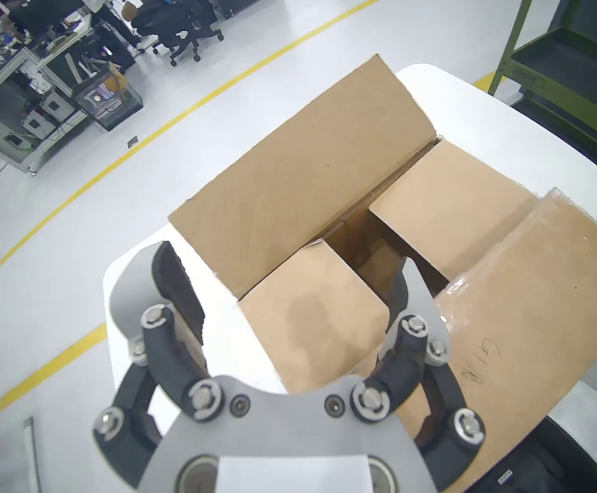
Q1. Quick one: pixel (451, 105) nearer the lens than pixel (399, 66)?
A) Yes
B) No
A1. A

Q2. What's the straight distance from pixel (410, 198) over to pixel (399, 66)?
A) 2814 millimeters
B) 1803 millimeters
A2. B

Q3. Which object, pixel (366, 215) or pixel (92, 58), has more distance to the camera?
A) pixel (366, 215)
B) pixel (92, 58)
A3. B

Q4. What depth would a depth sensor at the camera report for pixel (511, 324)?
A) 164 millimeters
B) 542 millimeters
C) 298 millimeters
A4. A

